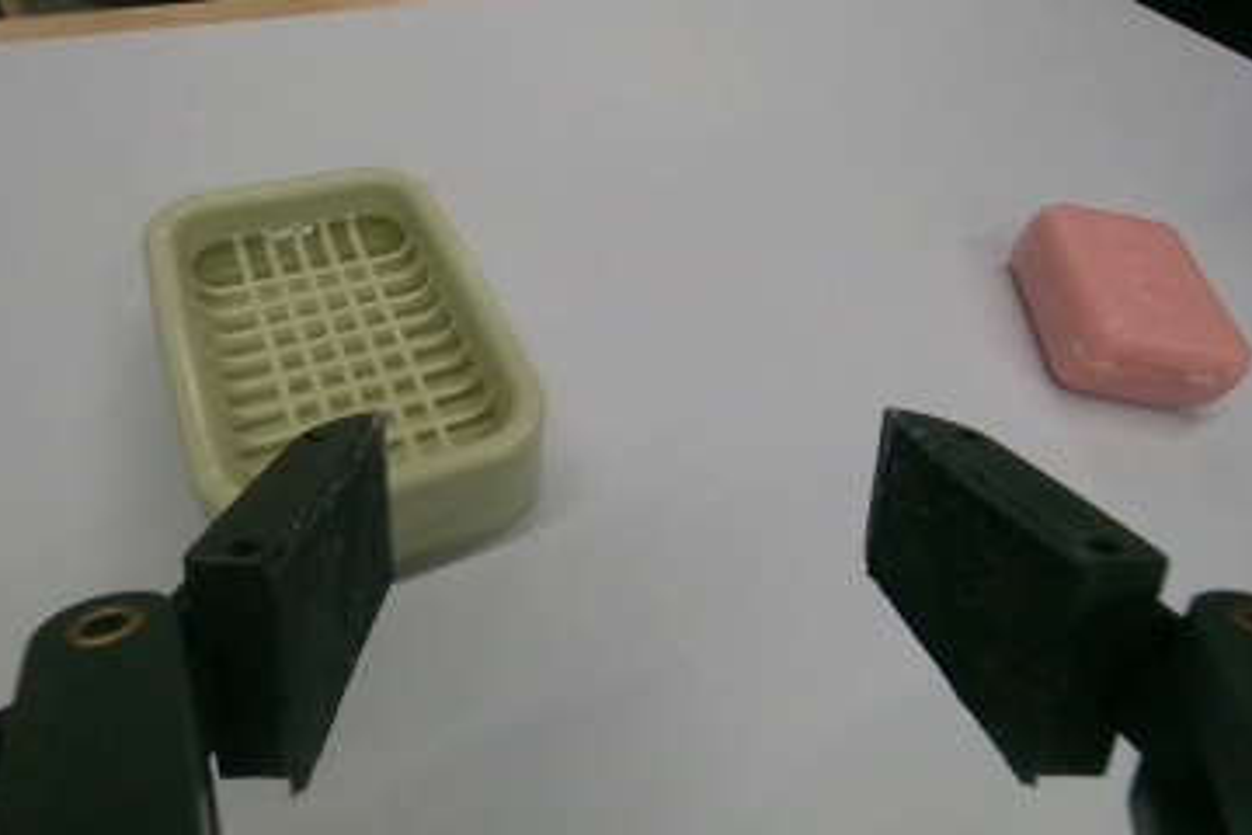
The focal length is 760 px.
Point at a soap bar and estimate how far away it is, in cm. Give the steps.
Position in the image: (1128, 304)
Endpoints: (1054, 206), (1181, 410)
Apparent size = sqrt((1181 - 1054)^2 + (410 - 206)^2) = 240 px
Physical size ≈ 8.4 cm
Distance from the camera = focal length * physical size / apparent size = 760 * 8.4 / 240 = 26.6 cm
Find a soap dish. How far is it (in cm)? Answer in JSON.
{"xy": [339, 349], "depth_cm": 21.2}
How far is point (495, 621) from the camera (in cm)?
18.6
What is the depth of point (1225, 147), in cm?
38.0
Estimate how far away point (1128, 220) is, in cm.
27.8
